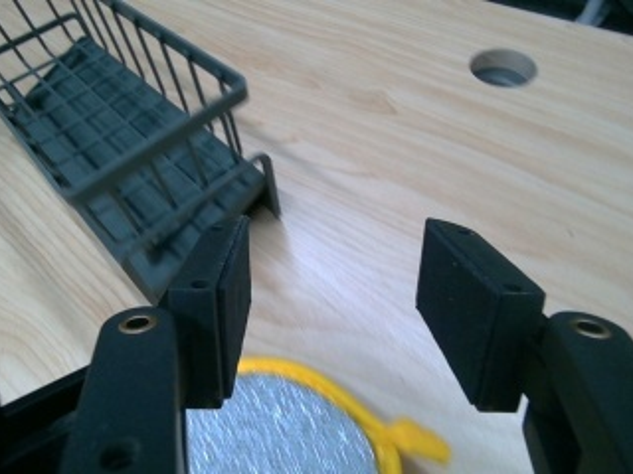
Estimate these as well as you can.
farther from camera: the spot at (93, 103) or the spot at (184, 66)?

The spot at (184, 66).

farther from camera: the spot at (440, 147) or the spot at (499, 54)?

The spot at (499, 54).

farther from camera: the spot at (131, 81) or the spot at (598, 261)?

The spot at (131, 81).

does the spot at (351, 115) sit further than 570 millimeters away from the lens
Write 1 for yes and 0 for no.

0

